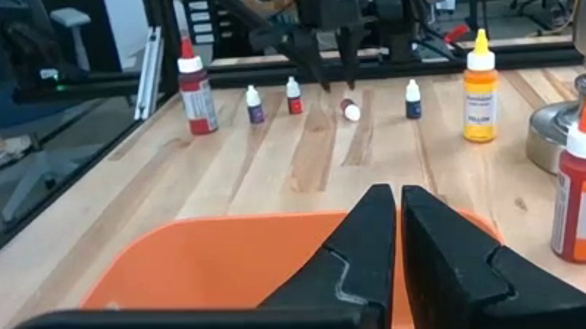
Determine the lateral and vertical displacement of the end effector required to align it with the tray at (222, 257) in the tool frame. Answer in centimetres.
left by 9.1 cm, down by 11.3 cm

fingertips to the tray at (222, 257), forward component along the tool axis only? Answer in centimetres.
14.1 cm

